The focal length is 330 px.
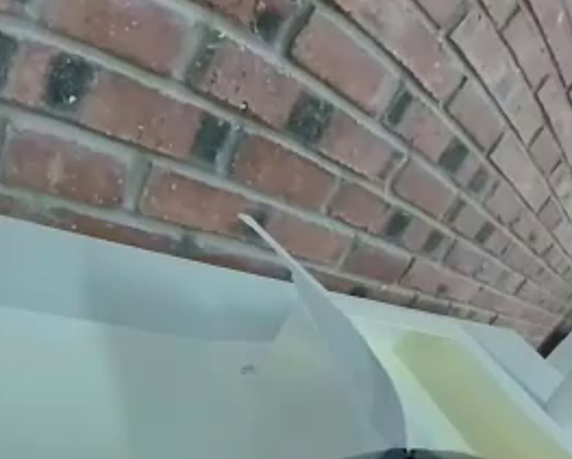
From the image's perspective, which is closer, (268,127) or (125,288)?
(125,288)

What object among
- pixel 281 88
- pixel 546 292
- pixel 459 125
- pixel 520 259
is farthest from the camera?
pixel 546 292

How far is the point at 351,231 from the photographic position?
15.80 inches

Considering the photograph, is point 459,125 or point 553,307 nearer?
point 459,125

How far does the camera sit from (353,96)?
31.8 centimetres

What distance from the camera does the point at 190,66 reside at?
269mm

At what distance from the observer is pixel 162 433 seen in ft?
0.533

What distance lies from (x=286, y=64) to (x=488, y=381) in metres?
0.355

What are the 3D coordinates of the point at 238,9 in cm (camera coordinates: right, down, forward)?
(-4.7, -17.2, 25.6)

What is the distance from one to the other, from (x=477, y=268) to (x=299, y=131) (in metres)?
0.436

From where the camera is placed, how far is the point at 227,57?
27.3cm

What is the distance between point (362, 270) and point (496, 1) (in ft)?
1.233

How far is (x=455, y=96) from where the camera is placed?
0.346m

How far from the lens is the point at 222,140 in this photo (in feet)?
1.004

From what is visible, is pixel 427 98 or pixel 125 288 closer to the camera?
pixel 125 288

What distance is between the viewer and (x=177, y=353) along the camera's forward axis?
0.728 feet

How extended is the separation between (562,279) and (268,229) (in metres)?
0.932

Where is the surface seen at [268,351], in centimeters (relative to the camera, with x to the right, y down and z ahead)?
(-1.7, 9.5, 25.8)

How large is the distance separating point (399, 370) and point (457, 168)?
280 millimetres

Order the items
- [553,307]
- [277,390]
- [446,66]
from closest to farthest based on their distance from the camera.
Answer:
[277,390] < [446,66] < [553,307]

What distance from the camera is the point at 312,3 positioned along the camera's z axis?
26.6cm

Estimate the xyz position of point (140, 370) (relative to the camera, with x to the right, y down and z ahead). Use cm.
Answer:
(-9.3, 8.1, 19.7)

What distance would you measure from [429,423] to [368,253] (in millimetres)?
235
